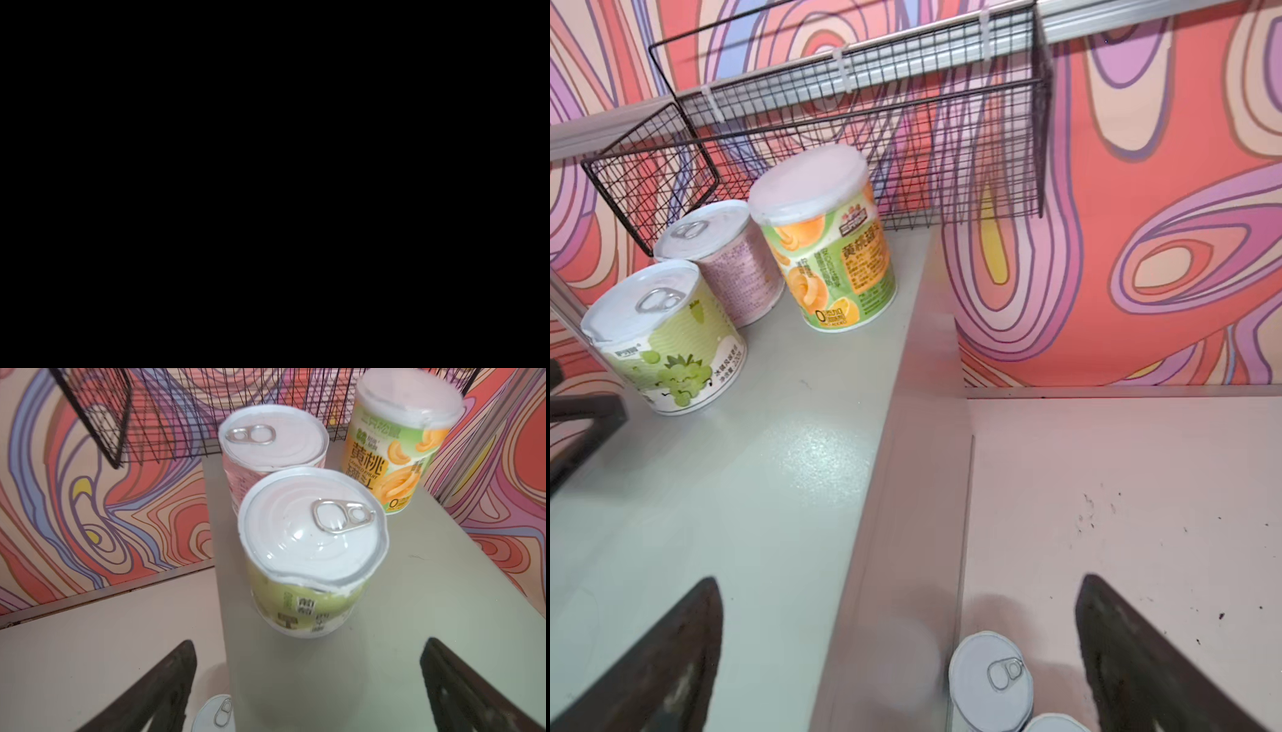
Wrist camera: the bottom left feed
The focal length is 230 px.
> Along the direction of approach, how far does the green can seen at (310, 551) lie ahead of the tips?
Approx. 2.7 cm.
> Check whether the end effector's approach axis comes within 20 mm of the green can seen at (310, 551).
Nope.
